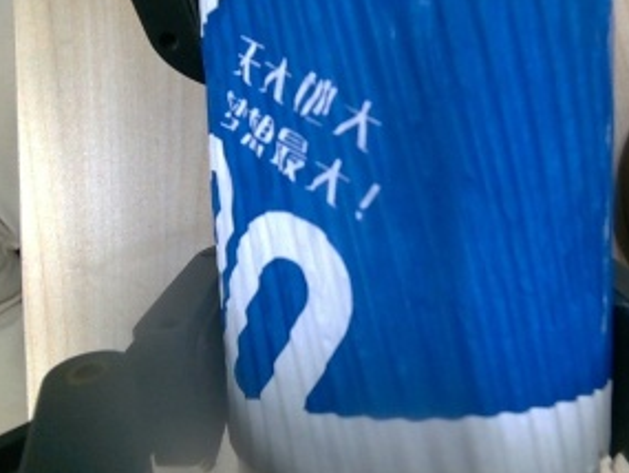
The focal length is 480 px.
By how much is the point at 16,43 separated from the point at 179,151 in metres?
0.073

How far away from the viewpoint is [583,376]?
0.182 ft

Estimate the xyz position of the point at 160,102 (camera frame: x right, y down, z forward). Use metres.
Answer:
(-0.054, -0.047, 0.175)

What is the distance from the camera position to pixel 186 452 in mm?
74

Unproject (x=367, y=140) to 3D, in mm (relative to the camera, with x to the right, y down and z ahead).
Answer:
(6, -10, 49)

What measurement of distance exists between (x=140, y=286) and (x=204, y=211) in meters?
0.033

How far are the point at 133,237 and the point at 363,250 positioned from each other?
135 millimetres

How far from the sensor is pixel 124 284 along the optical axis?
168 mm

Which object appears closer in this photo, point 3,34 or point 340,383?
point 340,383

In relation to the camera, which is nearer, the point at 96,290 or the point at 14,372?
the point at 96,290

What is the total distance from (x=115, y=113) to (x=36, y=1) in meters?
0.053

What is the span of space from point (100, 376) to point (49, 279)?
123mm

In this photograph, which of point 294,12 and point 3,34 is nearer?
point 294,12

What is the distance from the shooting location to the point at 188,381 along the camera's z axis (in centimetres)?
7.1

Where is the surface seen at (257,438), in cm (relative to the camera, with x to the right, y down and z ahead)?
(-0.7, 2.7, 6.4)

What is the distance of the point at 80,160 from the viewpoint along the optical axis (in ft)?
0.571

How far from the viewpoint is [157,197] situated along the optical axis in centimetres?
17.1

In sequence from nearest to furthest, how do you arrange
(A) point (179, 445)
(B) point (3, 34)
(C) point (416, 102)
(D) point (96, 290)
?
(C) point (416, 102) < (A) point (179, 445) < (D) point (96, 290) < (B) point (3, 34)

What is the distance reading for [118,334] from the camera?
0.166 metres

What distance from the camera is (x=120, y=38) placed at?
0.586 ft

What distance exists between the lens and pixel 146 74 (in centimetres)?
17.6

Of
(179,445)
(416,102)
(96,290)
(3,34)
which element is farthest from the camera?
(3,34)
